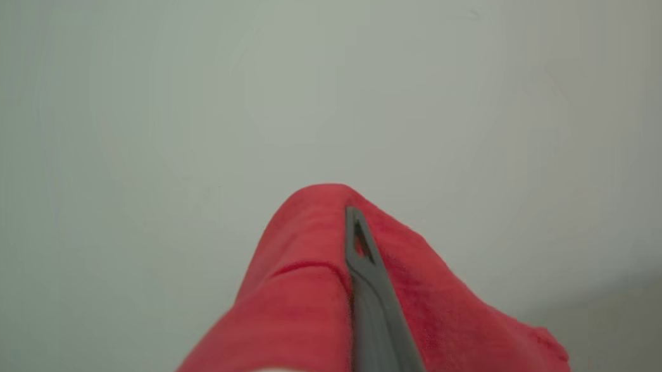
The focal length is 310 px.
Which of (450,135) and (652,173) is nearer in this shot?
(450,135)

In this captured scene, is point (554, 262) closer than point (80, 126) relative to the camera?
No

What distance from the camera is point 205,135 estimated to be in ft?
1.337

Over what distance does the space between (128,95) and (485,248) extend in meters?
0.595

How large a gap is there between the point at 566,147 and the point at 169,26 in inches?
26.98

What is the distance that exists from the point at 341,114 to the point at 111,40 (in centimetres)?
29.2

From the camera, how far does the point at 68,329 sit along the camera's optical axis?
0.384 m

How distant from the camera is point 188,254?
416mm

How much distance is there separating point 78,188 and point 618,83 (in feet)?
3.056

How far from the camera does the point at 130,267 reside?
39.8 centimetres

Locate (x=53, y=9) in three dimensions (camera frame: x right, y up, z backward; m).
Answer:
(-0.314, 0.200, -0.350)

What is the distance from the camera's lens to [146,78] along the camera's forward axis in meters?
0.384

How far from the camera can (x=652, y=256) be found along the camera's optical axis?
0.700 metres

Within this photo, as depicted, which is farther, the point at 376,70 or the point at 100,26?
the point at 376,70

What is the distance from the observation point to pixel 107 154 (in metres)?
0.380

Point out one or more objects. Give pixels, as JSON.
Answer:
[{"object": "red cloth", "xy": [301, 298]}]

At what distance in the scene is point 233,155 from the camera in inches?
16.51

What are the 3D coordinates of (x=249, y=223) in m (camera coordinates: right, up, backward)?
(-0.115, -0.053, -0.433)
